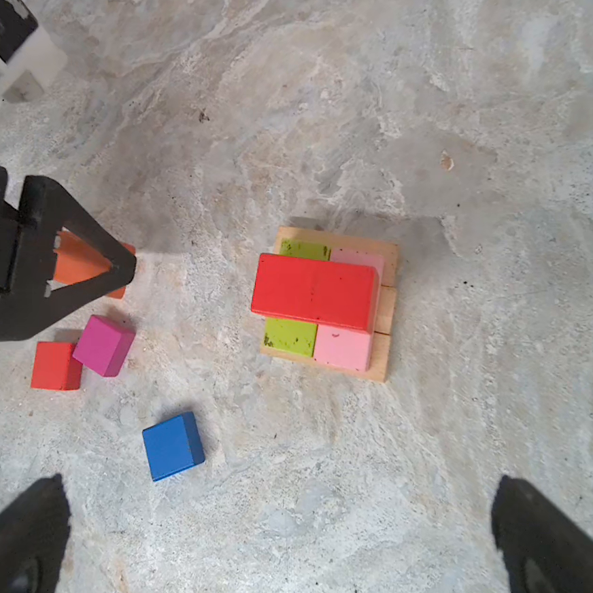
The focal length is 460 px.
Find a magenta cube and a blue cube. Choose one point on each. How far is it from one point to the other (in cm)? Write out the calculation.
Magenta cube: at (105, 343), depth ≈ 30.8 cm
Blue cube: at (173, 445), depth ≈ 28.0 cm
Gap in the image plane ≈ 7.4 cm
Depth gap = 30.8 − 28.0 = 2.8 cm
Distance = √(gap in the image plane² + depth gap²) = √(7.4² + 2.8²) = 7.9 cm
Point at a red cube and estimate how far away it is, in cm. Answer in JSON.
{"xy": [57, 364], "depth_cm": 31.6}
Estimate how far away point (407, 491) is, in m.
0.250
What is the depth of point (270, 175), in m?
0.316
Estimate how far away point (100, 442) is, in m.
0.311
